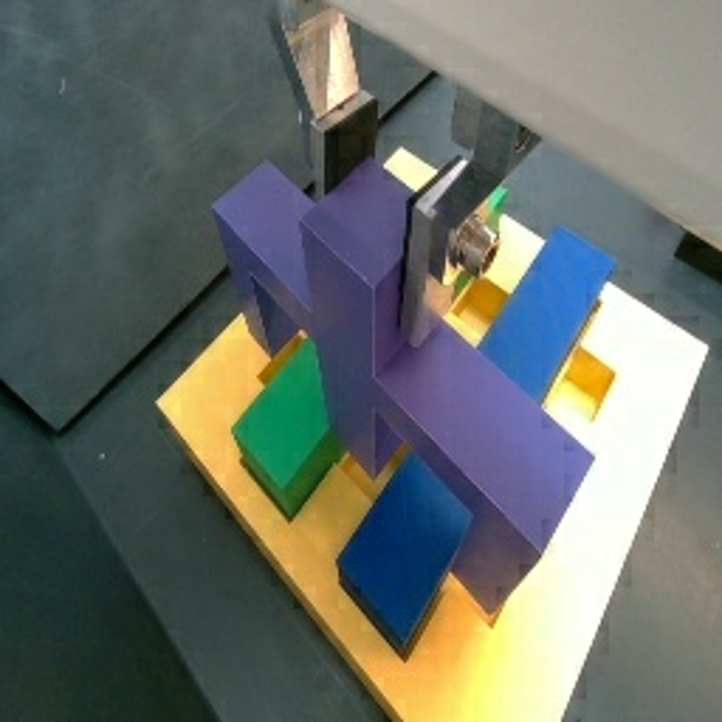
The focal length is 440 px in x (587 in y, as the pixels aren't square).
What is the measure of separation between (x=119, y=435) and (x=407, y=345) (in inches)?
9.67

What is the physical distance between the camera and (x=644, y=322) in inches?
10.43

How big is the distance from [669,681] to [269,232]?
0.27 metres

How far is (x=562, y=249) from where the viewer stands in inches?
10.10

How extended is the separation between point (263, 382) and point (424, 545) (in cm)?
12.7

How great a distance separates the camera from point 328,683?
0.23m

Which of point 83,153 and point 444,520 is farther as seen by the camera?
point 83,153

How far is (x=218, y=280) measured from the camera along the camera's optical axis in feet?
1.21

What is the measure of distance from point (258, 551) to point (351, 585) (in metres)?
0.10

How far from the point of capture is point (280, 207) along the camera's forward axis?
7.18 inches

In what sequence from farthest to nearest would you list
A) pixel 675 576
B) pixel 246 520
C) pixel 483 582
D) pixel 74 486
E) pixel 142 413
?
pixel 142 413
pixel 74 486
pixel 675 576
pixel 246 520
pixel 483 582

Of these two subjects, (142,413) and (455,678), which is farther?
(142,413)

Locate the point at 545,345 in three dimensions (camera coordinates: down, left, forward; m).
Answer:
(-0.007, -0.100, 0.228)

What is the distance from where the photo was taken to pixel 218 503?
284mm

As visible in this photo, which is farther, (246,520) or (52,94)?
(52,94)

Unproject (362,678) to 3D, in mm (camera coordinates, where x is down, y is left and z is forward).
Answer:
(116, -5, 216)

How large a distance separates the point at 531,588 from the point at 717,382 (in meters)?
0.21

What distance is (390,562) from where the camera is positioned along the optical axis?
0.18 metres

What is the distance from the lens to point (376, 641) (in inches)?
7.74

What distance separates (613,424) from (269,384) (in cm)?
18.4

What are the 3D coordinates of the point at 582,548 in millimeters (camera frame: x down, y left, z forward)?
(66, -110, 210)

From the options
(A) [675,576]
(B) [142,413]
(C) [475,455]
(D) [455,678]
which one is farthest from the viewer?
(B) [142,413]

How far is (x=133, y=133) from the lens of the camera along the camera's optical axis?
32.4 centimetres
